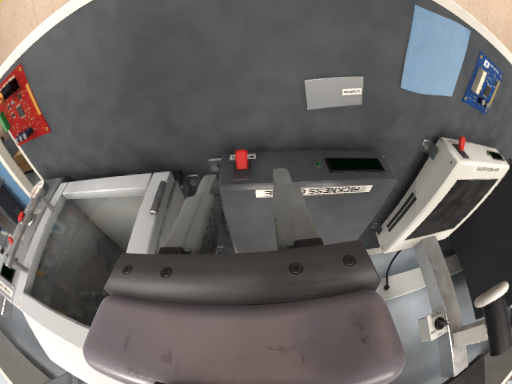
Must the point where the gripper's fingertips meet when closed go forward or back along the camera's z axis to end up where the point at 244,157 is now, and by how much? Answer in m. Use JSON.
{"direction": "forward", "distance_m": 0.082}

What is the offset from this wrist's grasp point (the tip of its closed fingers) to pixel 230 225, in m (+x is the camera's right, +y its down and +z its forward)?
(-0.030, 0.052, 0.138)

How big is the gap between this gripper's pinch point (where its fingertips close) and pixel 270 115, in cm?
12.9

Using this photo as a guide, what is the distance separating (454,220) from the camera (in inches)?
13.52

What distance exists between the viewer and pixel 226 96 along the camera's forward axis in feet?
0.72

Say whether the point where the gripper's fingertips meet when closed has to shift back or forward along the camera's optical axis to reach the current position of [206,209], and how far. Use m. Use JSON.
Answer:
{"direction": "back", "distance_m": 0.043}

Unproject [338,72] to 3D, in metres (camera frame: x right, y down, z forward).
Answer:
(0.095, -0.138, 0.194)

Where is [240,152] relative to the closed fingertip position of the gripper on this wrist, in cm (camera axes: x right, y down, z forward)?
(-1.1, -4.2, 7.9)

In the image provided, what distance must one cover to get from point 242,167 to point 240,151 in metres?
0.02

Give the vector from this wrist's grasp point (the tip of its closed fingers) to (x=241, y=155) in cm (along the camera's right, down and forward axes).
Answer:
(-1.0, -3.9, 8.1)

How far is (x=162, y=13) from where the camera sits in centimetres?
13.5

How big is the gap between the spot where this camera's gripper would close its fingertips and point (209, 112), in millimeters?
134

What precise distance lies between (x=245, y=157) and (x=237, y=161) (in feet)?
0.04

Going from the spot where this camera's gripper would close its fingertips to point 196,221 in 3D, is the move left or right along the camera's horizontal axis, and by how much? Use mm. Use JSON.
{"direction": "left", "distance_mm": 23}

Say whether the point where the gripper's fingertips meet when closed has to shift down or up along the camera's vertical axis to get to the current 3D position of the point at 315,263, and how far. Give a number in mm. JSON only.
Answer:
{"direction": "down", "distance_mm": 26}

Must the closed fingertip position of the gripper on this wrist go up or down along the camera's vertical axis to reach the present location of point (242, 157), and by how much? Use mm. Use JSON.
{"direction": "up", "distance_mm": 37}

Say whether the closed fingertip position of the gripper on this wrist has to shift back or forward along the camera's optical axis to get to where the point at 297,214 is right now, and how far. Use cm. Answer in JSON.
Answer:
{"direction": "back", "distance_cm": 5.7}

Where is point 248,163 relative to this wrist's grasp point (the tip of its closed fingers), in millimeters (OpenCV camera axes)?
(-2, -32, 97)

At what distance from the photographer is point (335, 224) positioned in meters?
0.30
